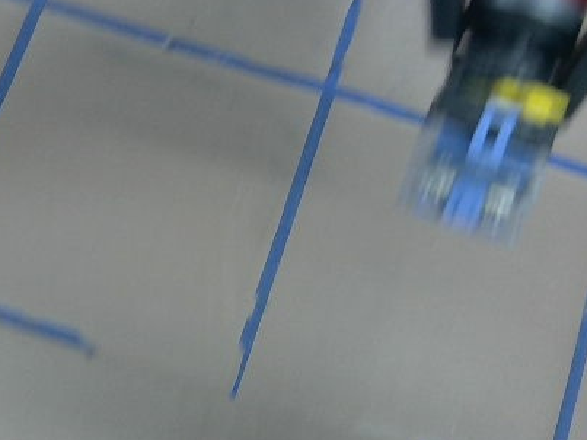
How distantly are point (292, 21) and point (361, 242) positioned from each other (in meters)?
0.179

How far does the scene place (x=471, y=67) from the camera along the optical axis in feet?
0.923

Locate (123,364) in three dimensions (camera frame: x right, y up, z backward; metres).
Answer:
(-0.119, -0.101, -0.480)

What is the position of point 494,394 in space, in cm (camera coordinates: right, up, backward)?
(14.3, -12.4, -47.9)

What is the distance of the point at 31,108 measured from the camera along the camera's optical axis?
512 mm

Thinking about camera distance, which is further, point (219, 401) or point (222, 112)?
point (222, 112)

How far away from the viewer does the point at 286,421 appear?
474 mm

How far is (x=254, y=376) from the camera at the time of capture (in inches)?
18.88

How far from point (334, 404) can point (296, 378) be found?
3.2cm

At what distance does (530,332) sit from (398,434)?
0.121 metres

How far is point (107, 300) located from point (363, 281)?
7.20 inches

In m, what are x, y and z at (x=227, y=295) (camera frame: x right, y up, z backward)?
(-0.047, -0.054, -0.490)

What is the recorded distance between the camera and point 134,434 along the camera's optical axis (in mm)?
473

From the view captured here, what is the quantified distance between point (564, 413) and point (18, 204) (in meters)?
0.419

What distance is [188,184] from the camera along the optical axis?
50.3 cm

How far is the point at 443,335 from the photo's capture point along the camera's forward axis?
48.6cm

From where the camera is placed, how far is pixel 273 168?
506mm

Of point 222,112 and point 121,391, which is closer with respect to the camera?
point 121,391

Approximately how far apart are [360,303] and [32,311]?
0.759 ft

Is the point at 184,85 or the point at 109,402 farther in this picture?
the point at 184,85

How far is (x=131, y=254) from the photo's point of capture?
0.494 m
